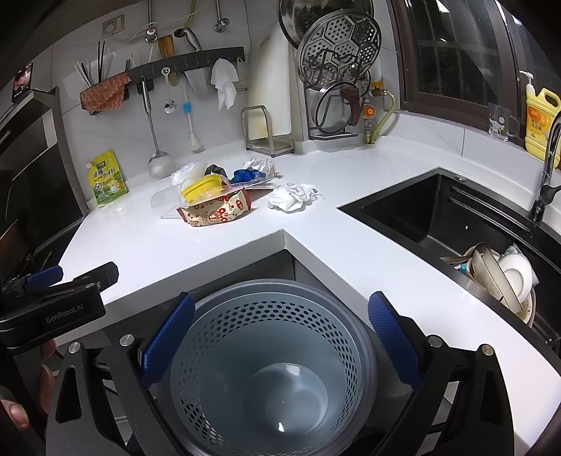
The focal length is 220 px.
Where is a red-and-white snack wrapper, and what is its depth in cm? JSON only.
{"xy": [221, 209], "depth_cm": 32.9}
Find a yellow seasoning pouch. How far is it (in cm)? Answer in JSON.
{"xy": [104, 176], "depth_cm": 54.3}
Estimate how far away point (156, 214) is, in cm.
40.7
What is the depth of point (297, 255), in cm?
29.5
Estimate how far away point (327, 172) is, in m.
0.478
